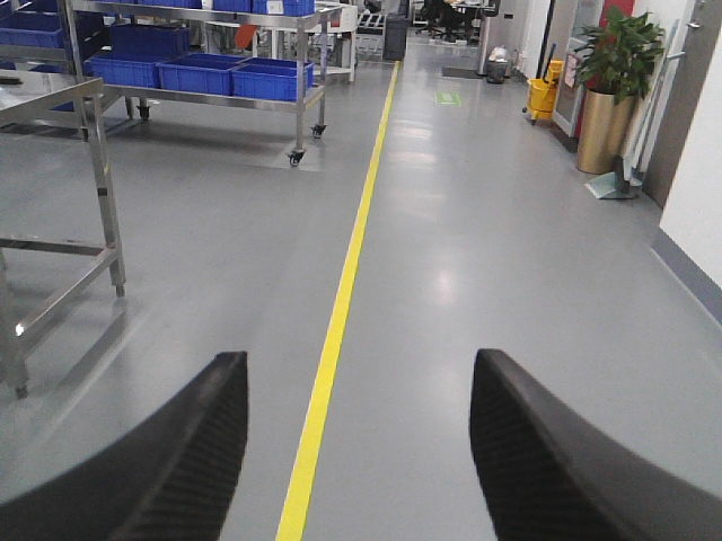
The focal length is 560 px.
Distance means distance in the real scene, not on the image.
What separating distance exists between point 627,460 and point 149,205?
9.919 ft

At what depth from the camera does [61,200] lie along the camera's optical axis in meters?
2.864

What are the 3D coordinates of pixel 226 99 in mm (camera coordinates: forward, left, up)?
(3510, 849, 957)

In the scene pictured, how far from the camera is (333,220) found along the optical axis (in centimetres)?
287.3

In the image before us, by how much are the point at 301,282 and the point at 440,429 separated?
36.17 inches

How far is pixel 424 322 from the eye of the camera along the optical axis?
2.071 m

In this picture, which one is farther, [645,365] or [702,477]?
[645,365]

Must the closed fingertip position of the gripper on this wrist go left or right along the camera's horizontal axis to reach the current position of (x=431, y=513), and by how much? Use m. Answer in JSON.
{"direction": "right", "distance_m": 0.164}

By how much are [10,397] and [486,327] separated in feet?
5.045

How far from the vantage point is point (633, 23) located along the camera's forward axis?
353.1 cm

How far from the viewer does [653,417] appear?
1700 mm

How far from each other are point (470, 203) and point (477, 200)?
7.0 centimetres

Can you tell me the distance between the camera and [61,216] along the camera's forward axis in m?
2.684

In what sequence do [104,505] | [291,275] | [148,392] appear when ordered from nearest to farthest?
[104,505] → [148,392] → [291,275]

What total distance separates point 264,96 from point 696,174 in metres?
2.425

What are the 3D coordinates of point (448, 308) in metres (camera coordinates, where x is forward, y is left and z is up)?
(2.181, -0.337, -0.219)

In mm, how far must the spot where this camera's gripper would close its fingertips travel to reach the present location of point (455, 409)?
1629

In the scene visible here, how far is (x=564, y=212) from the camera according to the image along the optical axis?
321.3 centimetres

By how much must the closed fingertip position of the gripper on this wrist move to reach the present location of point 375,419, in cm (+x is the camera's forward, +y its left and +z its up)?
(148.1, -3.7, -45.0)

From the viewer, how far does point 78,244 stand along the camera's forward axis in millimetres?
2035

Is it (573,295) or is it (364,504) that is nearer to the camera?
(364,504)

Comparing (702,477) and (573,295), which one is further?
(573,295)

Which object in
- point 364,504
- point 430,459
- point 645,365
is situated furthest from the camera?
point 645,365

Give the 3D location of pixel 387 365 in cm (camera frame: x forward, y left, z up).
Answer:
(182.9, -8.4, -37.2)

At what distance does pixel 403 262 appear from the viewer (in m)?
2.506

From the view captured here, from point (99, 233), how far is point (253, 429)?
146.8 cm

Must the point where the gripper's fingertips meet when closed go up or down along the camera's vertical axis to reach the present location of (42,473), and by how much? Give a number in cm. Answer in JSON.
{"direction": "down", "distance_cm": 50.5}
